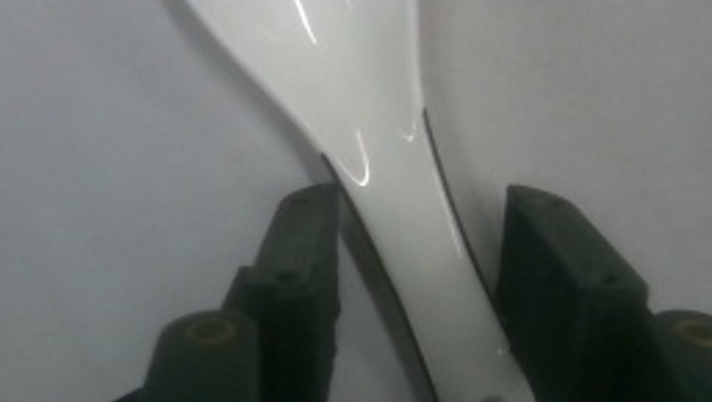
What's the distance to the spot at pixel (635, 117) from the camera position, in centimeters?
11.2 cm.
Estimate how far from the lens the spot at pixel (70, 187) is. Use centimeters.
That's 11.2 cm.
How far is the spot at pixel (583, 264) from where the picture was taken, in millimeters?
72 mm, roughly.
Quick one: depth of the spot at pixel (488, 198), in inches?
About 4.4 in from the camera.
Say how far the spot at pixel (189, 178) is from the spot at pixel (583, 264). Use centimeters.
They're about 7.2 cm apart.
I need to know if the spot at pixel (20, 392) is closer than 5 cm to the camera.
No
